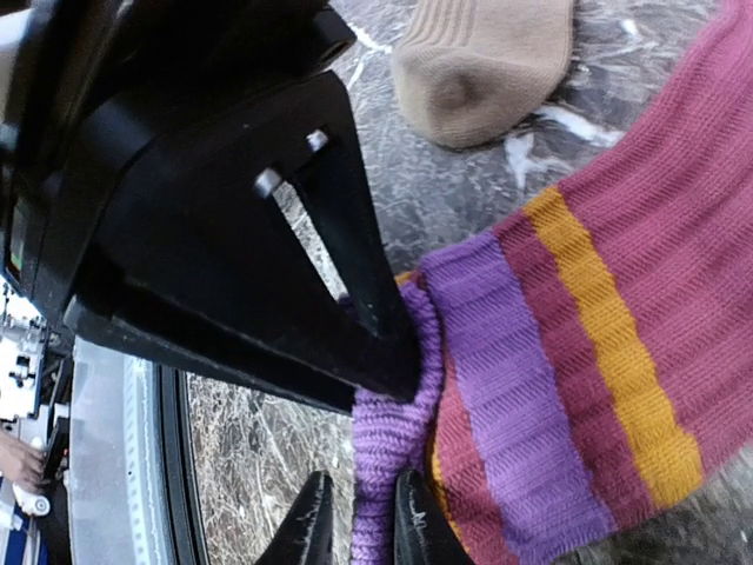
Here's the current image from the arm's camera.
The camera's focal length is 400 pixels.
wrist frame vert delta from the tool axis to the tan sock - Up: 10 centimetres
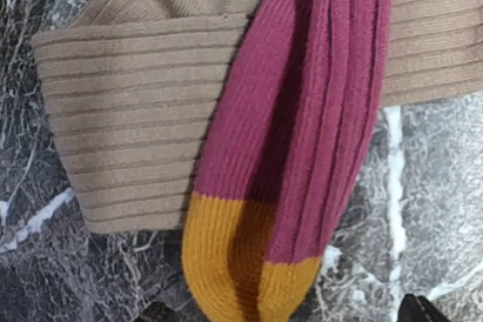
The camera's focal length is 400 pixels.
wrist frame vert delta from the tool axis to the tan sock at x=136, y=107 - Up: 4 centimetres
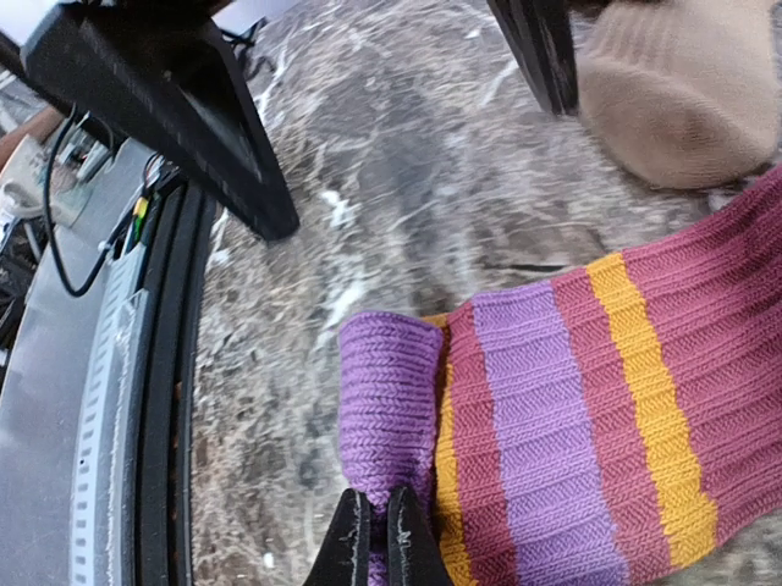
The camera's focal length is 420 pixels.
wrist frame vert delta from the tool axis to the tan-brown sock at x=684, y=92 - Up: 10 centimetres
